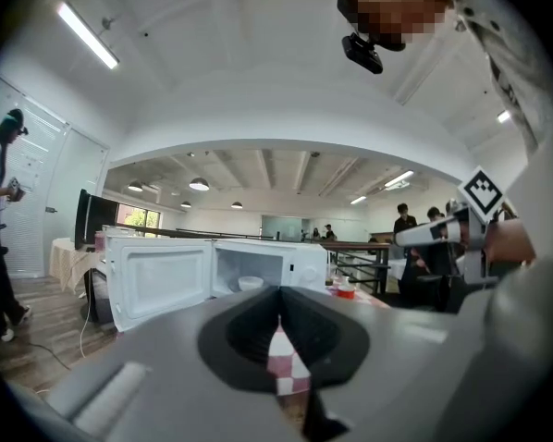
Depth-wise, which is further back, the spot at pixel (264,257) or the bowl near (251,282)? The spot at pixel (264,257)
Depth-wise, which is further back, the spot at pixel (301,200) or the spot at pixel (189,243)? The spot at pixel (301,200)
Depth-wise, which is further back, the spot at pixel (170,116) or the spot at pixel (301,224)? The spot at pixel (301,224)
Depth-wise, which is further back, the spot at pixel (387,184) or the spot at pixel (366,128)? The spot at pixel (387,184)
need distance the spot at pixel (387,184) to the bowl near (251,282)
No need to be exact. ~16 feet
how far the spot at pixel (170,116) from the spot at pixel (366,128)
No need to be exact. ~10 feet
